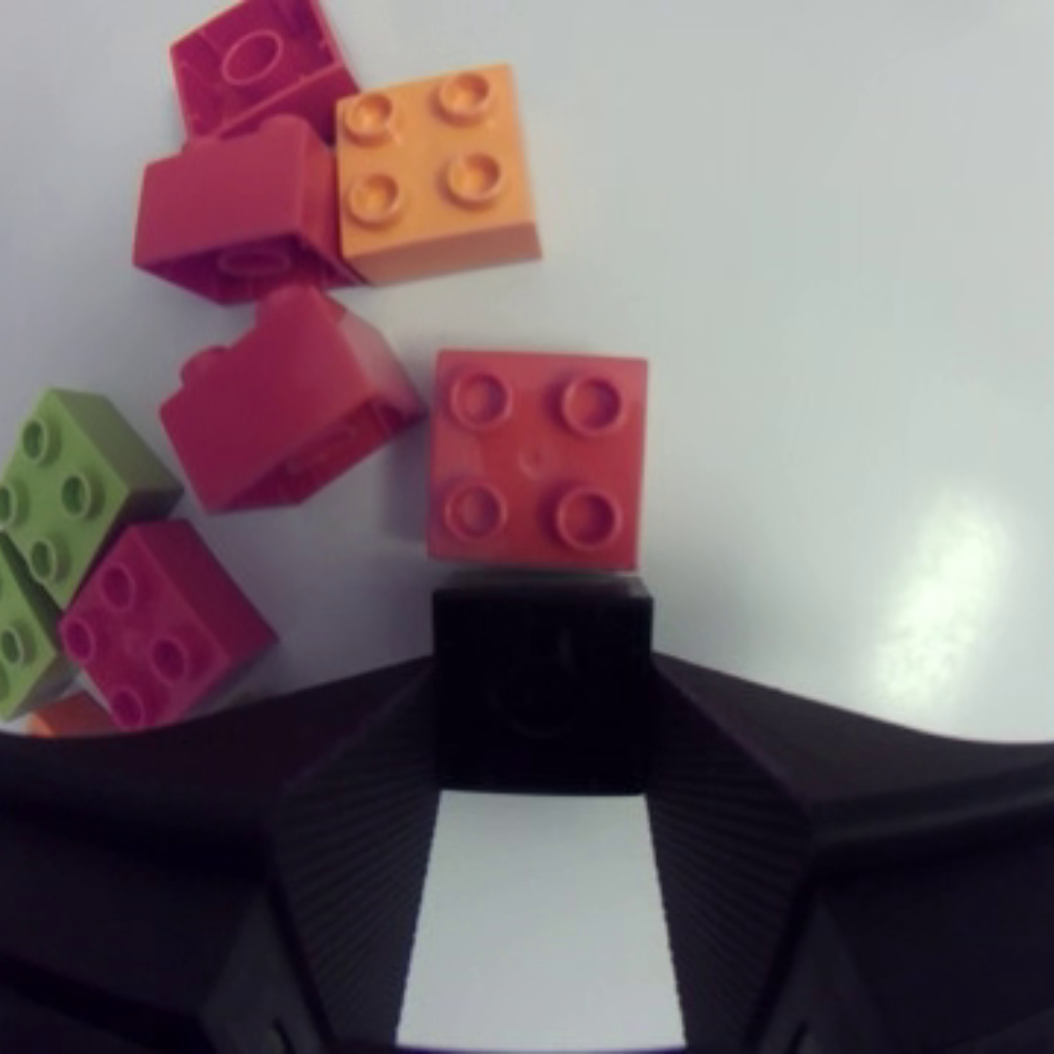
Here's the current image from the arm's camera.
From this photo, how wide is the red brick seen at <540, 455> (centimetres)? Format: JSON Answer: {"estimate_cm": 3.1}
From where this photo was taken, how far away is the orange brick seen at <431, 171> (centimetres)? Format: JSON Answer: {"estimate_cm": 9.6}
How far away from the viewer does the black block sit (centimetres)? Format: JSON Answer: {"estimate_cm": 9.1}
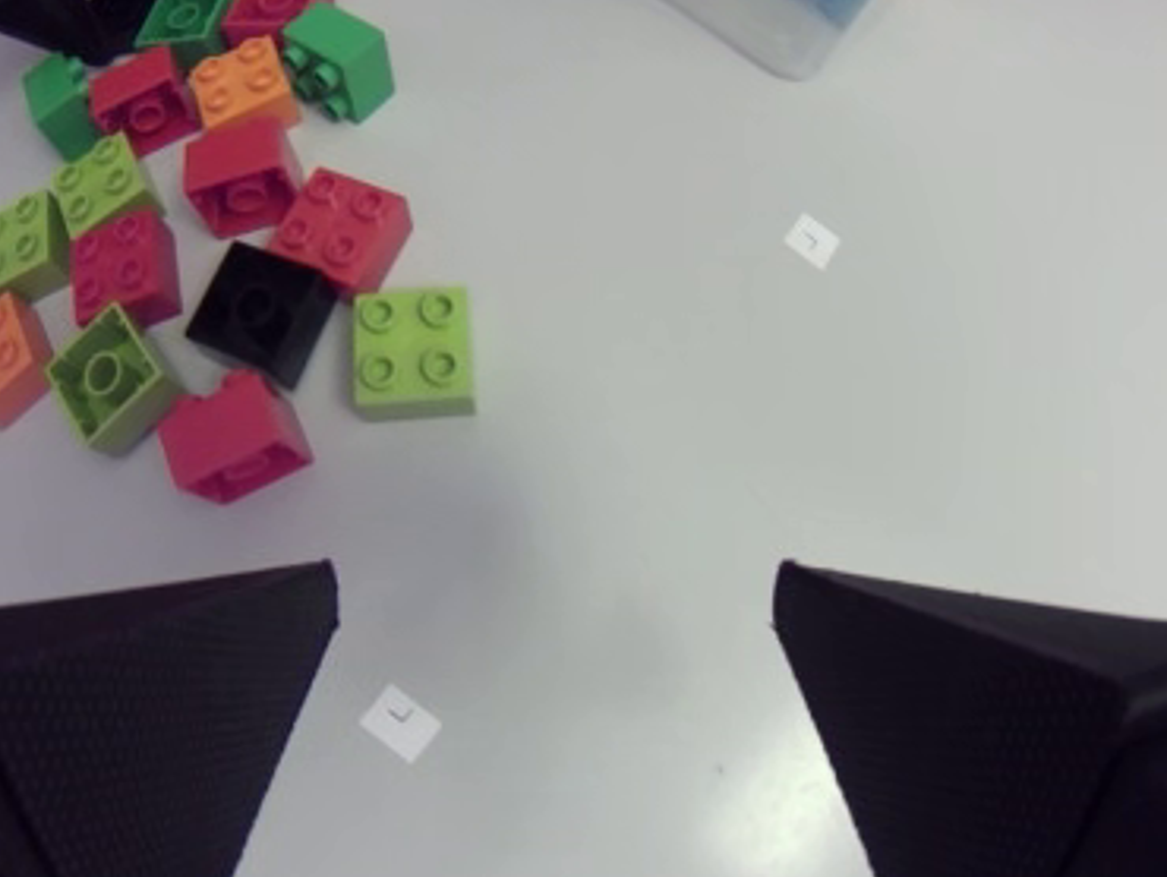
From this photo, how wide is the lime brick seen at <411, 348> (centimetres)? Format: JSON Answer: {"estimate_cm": 3.2}
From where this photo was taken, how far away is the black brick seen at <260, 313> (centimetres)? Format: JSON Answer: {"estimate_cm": 18.8}
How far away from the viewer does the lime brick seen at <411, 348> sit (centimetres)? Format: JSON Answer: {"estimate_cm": 18.6}
